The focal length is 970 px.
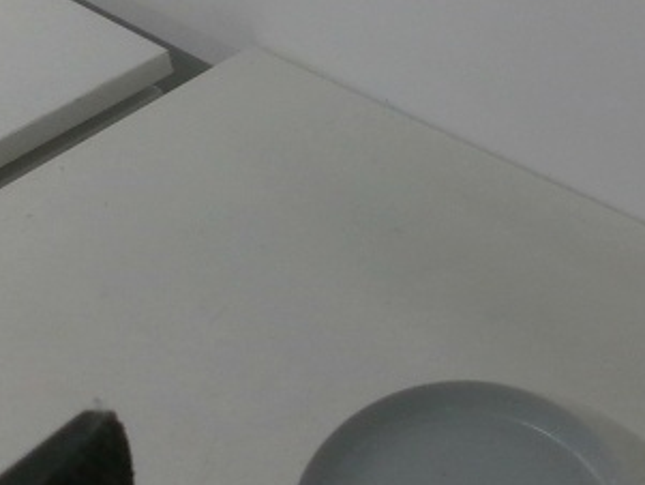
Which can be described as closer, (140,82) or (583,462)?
(583,462)

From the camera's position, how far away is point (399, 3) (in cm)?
74.7

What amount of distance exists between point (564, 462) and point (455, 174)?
268 millimetres

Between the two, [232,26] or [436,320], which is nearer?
[436,320]

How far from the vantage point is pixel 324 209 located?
72.5 cm

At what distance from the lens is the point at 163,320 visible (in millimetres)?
654

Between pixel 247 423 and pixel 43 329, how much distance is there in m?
0.167

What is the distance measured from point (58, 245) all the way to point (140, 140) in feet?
0.435

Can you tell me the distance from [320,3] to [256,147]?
5.38 inches

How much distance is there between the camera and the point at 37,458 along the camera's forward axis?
10.3 centimetres

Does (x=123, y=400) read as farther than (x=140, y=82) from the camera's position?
No

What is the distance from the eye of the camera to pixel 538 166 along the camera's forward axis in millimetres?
733

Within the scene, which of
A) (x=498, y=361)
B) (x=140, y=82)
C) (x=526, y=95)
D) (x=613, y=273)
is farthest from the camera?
(x=140, y=82)

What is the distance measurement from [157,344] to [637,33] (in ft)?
1.206

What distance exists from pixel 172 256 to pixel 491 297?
0.230 meters

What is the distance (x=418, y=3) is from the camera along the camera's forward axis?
2.398ft

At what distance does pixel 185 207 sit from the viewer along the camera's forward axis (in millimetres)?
740

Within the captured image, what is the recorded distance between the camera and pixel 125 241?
0.718 metres

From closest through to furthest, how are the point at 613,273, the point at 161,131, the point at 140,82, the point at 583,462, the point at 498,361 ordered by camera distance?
the point at 583,462
the point at 498,361
the point at 613,273
the point at 161,131
the point at 140,82

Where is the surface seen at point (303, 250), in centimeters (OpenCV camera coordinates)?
(-1.4, 0.5, 69.2)

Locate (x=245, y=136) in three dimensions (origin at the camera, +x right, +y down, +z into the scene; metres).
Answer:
(-0.064, -0.088, 0.804)

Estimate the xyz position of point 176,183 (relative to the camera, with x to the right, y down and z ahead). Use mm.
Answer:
(-114, -46, 764)

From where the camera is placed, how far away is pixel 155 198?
75.2 centimetres
